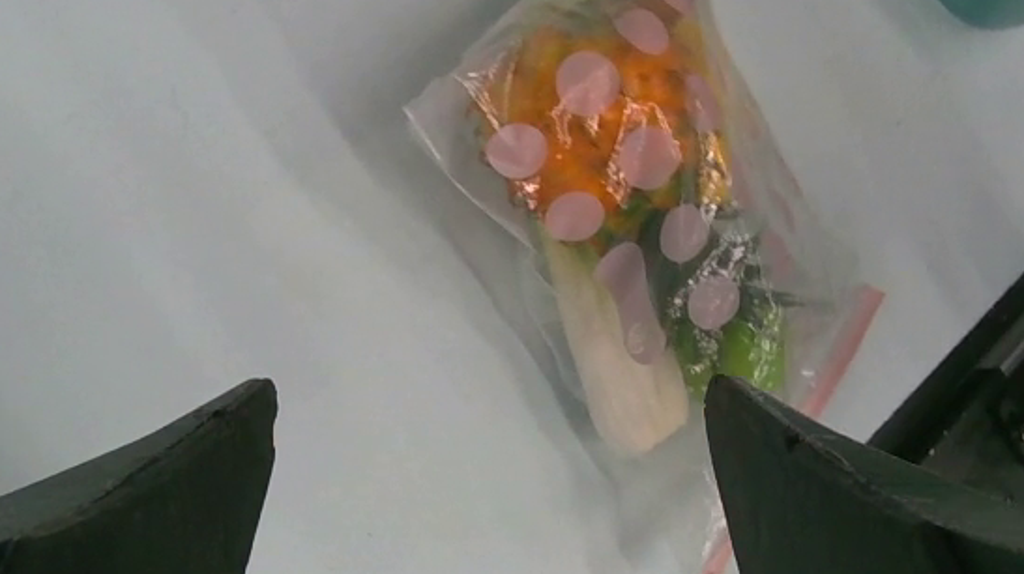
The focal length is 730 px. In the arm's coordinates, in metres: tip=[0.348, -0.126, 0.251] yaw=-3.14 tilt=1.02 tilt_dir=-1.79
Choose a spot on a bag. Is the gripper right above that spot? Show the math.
Bag: at (598, 122)
Going straight down, the gripper lands at: (333, 386)
Error right in the image ≈ 0.091 m
Error up in the image ≈ 0.110 m
Image right, in the arm's axes = (cos(yaw), sin(yaw)) = (cos(-3.14), sin(-3.14)) = (-1.000, -0.002)
Image up, in the arm's axes = (-sin(yaw), cos(yaw)) = (0.002, -1.000)
Move = error right · image right + error up · image up = 0.091 · (-1.000, -0.002) + 0.110 · (0.002, -1.000) = (-0.091, -0.110) m
New position = tip + move = (0.348, -0.126) + (-0.091, -0.110) = (0.257, -0.236) m
Distance to move = √((-0.091)² + (-0.110)²) = 0.143 m
Lined up (within 0.02 m)? 0.143 ≥ 0.02, so no
